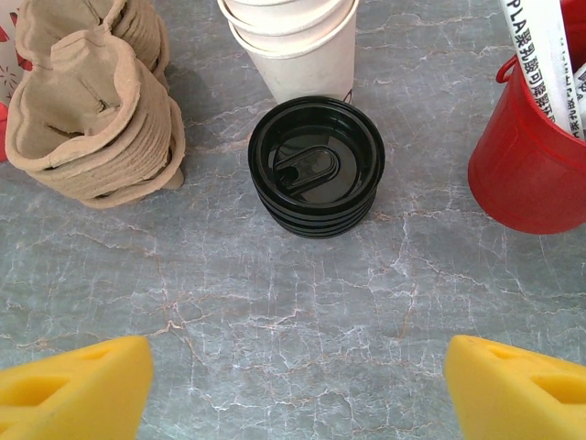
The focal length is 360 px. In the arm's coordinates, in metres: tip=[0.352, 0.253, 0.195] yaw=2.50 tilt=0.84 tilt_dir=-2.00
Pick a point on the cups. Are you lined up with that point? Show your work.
Cups: at (293, 41)
Spot straight below the gripper: (356, 352)
Error right in the picture ~ -0.020 m
Error up in the picture ~ 0.192 m
Picture right, in the arm's axes = (cos(yaw), sin(yaw)) = (cos(2.50), sin(2.50)) = (-0.801, 0.598)
Picture up, in the arm's axes = (-sin(yaw), cos(yaw)) = (-0.598, -0.801)
Move = error right * picture right + error up * picture up = -0.020 * (-0.801, 0.598) + 0.192 * (-0.598, -0.801) = (-0.099, -0.166) m
New position = tip + move = (0.352, 0.253) + (-0.099, -0.166) = (0.253, 0.087) m
Distance to move = sqrt((-0.099)**2 + (-0.166)**2) = 0.193 m
Lined up (within 0.02 m)? 0.193 >= 0.02, so no
